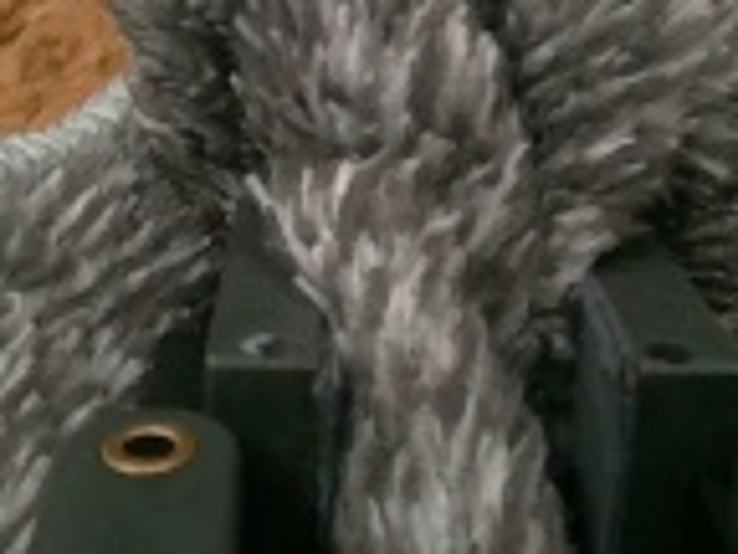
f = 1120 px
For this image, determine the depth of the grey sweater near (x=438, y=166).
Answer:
8.5 cm, roughly.
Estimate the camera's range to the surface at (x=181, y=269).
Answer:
Depth: 9.9 cm.
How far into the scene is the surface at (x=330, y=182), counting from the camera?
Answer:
Maybe 8.5 cm.
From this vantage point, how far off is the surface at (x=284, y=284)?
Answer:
Looks like 8.3 cm.
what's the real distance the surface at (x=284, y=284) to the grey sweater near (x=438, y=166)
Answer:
1.5 cm
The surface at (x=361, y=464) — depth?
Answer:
It's about 7.5 cm away.
